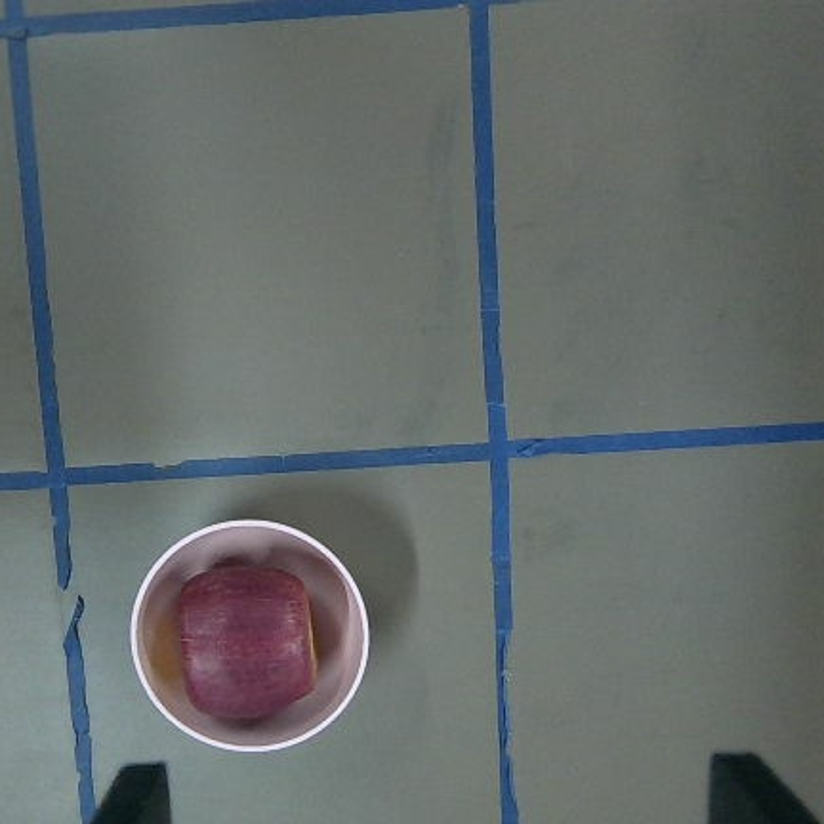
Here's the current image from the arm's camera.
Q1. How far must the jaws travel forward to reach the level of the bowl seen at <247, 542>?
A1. About 310 millimeters

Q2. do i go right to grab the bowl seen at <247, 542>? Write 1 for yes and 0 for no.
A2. 0

